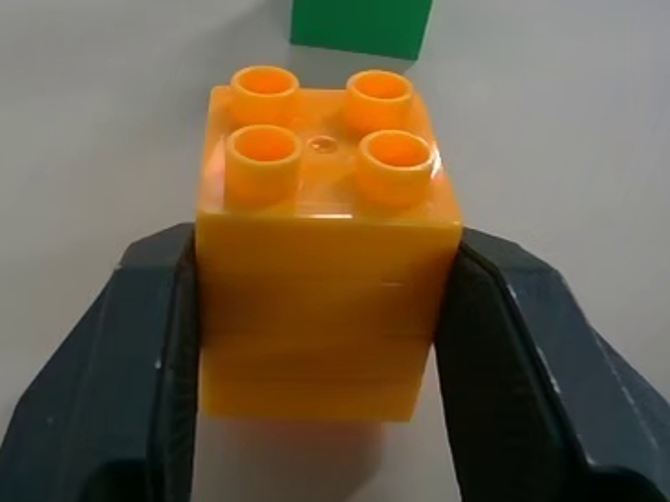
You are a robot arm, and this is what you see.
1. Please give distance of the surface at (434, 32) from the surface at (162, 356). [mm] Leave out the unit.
145
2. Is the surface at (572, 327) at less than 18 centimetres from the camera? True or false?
true
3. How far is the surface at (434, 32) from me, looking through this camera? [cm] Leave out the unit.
18.9
